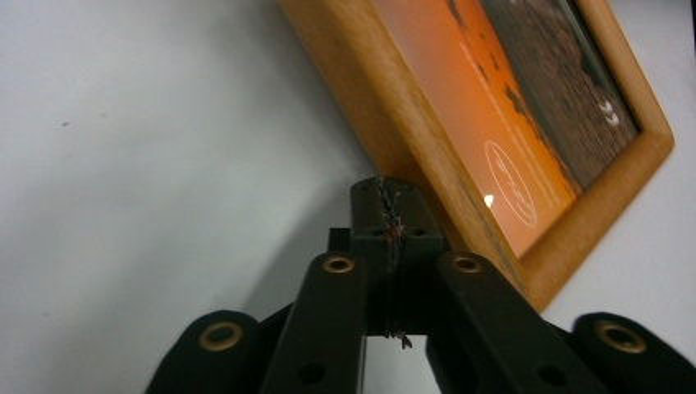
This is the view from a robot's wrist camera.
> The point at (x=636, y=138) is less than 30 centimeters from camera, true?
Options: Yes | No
Yes
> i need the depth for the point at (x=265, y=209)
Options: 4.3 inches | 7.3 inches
4.3 inches
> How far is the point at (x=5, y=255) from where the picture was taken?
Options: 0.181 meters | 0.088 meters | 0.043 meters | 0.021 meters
0.088 meters
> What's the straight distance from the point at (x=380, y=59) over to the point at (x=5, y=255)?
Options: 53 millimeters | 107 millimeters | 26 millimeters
107 millimeters
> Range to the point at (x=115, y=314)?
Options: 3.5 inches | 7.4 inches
3.5 inches
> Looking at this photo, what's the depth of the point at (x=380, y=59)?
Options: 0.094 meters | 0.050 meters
0.094 meters
